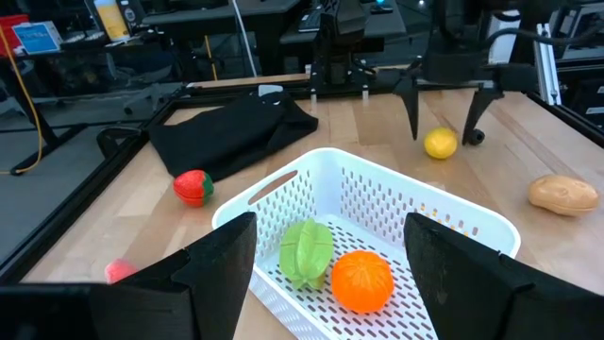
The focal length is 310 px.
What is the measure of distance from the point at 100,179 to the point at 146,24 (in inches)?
28.38

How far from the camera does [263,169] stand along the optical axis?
0.451 metres

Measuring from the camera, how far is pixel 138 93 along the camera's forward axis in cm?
313.3

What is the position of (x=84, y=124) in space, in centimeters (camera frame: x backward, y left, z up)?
(-282.1, 205.6, 45.6)

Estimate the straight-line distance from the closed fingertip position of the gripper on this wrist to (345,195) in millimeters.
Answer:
223

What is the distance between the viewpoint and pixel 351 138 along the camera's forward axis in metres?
0.502

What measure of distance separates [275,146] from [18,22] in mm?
2530

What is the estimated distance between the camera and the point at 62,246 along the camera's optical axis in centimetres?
35.4

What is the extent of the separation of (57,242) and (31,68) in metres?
3.898

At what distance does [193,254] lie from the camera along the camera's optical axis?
7.1 cm

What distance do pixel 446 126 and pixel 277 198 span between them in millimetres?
353

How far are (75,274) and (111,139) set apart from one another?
291 mm

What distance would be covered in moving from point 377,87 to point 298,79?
201mm

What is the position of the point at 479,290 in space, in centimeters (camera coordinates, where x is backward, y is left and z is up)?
(-6.7, -3.9, -2.6)

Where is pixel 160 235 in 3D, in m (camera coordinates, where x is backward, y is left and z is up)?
(-0.356, 0.169, -0.073)

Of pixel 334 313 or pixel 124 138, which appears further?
pixel 124 138

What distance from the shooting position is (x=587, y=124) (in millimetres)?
470

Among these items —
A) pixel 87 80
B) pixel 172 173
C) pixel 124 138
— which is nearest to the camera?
pixel 172 173

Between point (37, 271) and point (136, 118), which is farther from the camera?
point (136, 118)

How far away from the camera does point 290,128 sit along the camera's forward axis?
0.511 m

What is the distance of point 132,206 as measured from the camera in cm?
40.7

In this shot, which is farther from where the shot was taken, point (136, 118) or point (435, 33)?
point (136, 118)

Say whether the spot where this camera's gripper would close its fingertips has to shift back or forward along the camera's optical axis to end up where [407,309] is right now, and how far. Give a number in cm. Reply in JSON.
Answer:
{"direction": "forward", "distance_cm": 14.3}

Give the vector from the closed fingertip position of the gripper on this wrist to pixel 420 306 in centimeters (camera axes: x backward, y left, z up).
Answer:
(-14.4, -8.6, -9.2)

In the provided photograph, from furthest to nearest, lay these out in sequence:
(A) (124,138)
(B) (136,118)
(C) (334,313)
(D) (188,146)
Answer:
(B) (136,118)
(A) (124,138)
(D) (188,146)
(C) (334,313)

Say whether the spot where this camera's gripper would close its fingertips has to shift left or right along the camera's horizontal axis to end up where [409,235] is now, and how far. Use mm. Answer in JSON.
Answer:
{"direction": "right", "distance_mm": 25}

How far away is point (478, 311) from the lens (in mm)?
68
